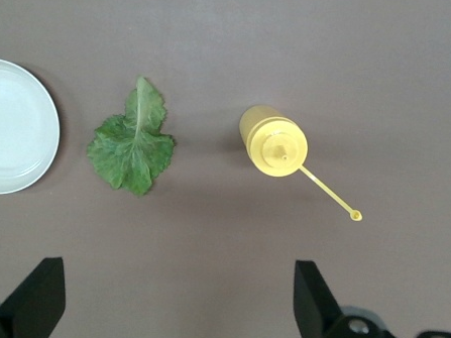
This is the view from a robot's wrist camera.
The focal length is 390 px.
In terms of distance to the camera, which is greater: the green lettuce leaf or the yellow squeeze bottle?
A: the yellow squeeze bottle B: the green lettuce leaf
B
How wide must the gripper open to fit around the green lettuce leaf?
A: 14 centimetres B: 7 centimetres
A
